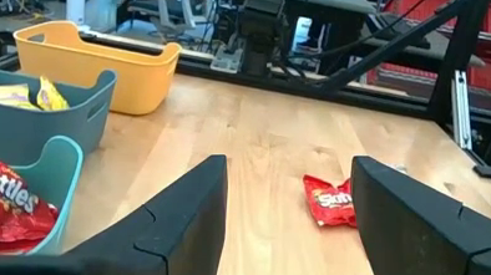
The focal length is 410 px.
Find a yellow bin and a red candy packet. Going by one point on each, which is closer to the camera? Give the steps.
Yellow bin: pixel (59, 56), depth ≈ 50.4 cm
Red candy packet: pixel (329, 202), depth ≈ 41.7 cm
Comparison: 41.7 < 50.4
Closer: red candy packet
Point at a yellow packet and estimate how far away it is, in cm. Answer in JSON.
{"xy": [47, 96], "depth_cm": 41.3}
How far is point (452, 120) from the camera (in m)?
0.74
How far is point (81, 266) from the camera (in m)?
0.04
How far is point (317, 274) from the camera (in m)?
0.34
